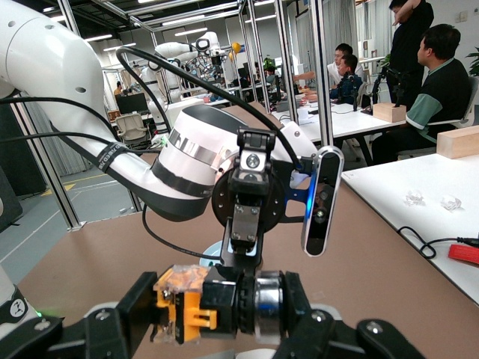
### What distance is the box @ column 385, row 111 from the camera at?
Around 6 ft.

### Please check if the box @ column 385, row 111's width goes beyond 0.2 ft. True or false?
True.

